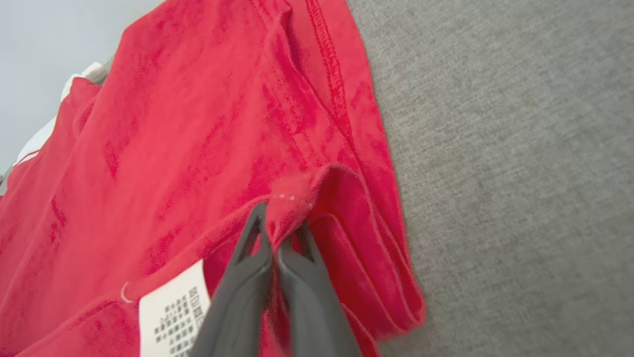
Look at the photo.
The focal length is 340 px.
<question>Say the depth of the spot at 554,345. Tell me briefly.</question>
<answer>In this image, the depth of the spot at 554,345 is roughly 8.2 cm.</answer>
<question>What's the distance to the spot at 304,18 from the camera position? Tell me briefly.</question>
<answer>From the lens, the spot at 304,18 is about 16.5 cm away.</answer>
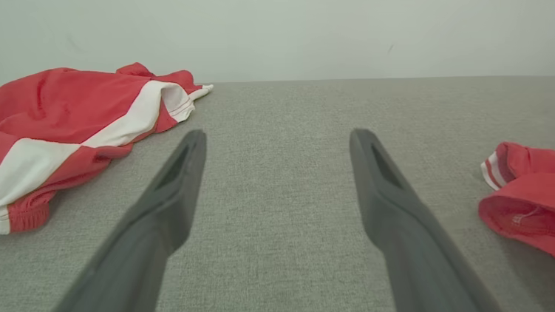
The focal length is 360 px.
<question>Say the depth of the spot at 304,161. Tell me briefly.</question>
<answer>In this image, the depth of the spot at 304,161 is roughly 32.0 cm.</answer>
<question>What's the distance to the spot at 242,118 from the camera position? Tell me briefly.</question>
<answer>From the lens, the spot at 242,118 is about 39.2 cm away.</answer>
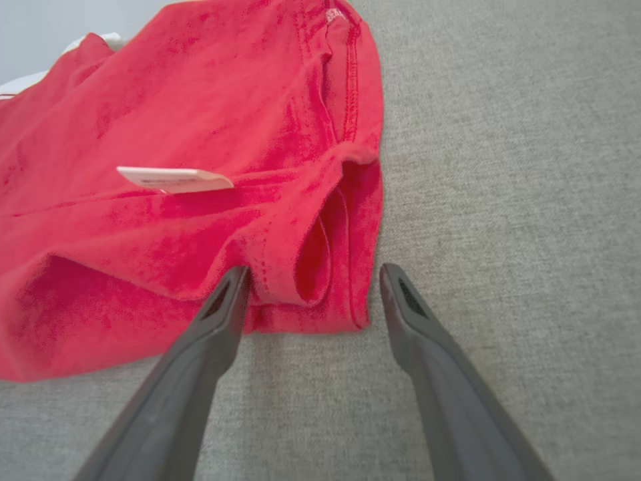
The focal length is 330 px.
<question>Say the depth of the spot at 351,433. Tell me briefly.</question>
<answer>In this image, the depth of the spot at 351,433 is roughly 9.2 cm.</answer>
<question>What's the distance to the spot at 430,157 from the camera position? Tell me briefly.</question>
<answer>From the lens, the spot at 430,157 is about 13.2 cm away.</answer>
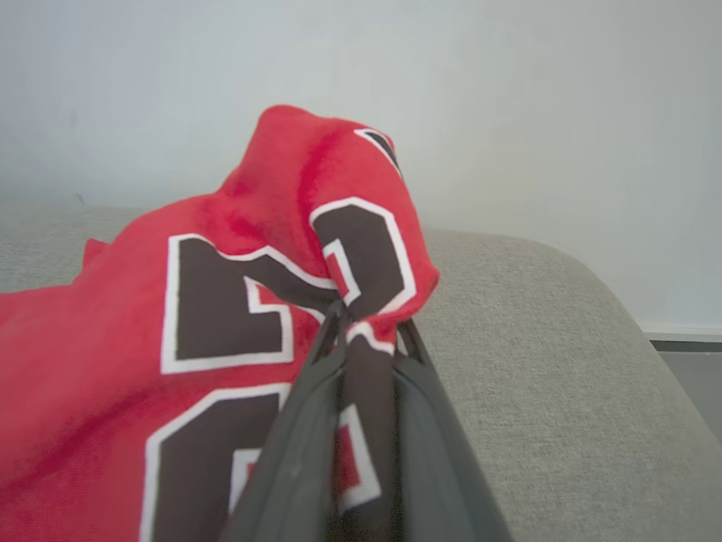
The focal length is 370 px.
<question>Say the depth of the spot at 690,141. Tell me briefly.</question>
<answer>In this image, the depth of the spot at 690,141 is roughly 37.7 cm.</answer>
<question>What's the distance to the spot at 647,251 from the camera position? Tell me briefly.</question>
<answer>From the lens, the spot at 647,251 is about 46.2 cm away.</answer>
